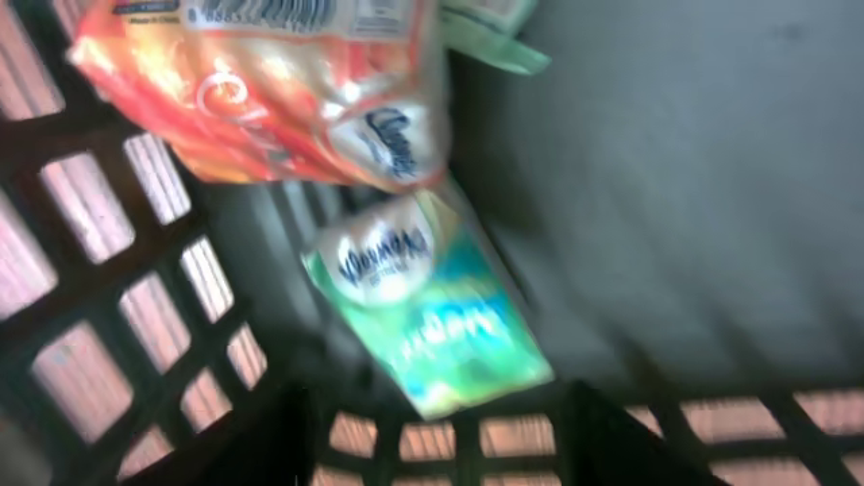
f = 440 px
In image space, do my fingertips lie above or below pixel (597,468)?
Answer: above
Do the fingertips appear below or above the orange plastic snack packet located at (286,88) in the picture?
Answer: below
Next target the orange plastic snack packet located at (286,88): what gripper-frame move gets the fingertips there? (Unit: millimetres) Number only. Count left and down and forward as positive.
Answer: 29, -62, 23
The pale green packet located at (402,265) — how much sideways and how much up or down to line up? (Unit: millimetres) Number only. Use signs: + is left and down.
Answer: 8, -10
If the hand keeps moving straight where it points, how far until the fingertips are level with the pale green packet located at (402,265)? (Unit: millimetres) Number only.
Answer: 42
